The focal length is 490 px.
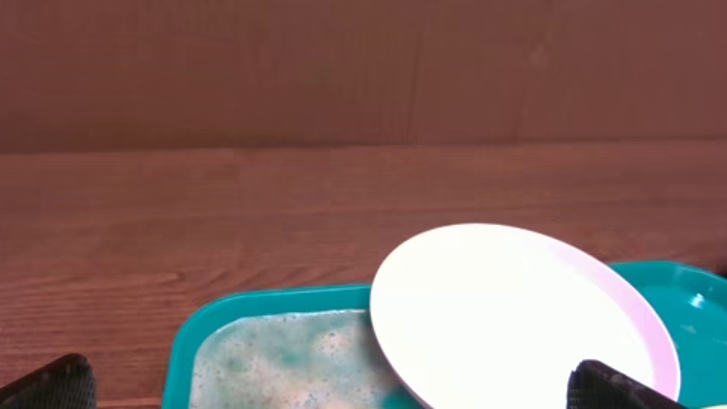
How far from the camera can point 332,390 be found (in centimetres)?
29.0

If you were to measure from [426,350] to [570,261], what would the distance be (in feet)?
0.45

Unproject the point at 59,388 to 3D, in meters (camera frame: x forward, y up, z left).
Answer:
(0.080, -0.032, 0.052)

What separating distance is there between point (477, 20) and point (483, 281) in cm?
33.5

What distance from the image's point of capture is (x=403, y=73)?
0.59 metres

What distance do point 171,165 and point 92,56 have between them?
0.489 ft

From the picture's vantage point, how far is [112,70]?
54.5 centimetres

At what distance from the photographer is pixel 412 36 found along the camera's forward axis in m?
0.57

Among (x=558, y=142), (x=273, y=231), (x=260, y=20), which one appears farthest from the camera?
(x=558, y=142)

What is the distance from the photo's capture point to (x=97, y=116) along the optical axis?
0.57m

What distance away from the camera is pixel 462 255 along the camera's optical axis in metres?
0.38

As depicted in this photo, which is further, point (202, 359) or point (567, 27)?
point (567, 27)

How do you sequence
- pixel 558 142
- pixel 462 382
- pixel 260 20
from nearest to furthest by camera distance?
pixel 462 382
pixel 260 20
pixel 558 142

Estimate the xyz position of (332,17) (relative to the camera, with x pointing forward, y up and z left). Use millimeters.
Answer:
(544, 208, 35)

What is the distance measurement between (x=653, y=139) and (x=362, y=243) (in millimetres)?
485

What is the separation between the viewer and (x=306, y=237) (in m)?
0.44

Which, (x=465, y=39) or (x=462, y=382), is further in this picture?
(x=465, y=39)

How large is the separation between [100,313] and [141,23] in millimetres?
335

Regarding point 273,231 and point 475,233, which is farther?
point 273,231

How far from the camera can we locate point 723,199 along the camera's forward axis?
1.780ft

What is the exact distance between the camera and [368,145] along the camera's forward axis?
2.062 feet

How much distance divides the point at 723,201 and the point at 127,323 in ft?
1.94

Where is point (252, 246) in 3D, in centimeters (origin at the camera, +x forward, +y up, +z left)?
(42.4, -3.7, 9.7)
